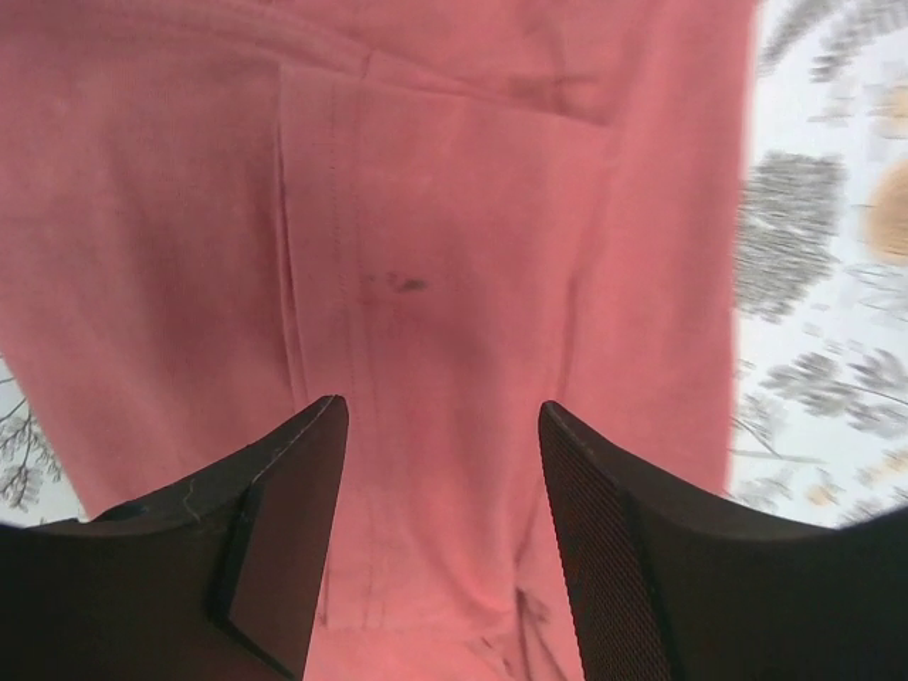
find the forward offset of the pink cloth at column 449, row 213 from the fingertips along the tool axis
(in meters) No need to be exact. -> 0.07 m
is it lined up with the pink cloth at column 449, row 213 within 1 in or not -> Yes
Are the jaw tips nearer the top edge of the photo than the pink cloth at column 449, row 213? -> No
